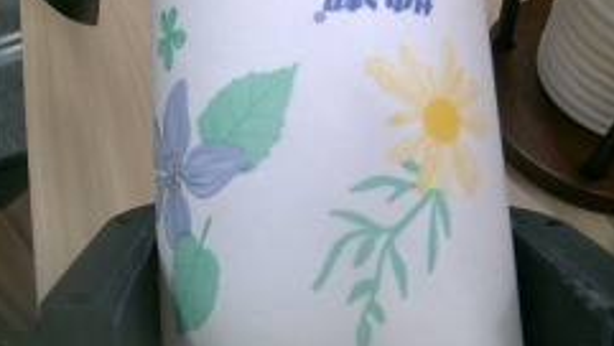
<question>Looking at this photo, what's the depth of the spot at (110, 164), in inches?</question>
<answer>Approx. 9.0 inches</answer>
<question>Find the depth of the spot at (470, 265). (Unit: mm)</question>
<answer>Approx. 63 millimeters</answer>
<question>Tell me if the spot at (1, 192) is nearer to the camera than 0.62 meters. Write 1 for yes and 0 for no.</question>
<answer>1</answer>
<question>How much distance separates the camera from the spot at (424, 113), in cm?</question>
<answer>Approx. 6.2 centimeters</answer>
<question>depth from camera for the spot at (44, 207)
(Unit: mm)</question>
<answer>Approx. 218 millimeters</answer>
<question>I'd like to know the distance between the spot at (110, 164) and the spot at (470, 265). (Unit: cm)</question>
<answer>Approx. 19.3 centimeters</answer>
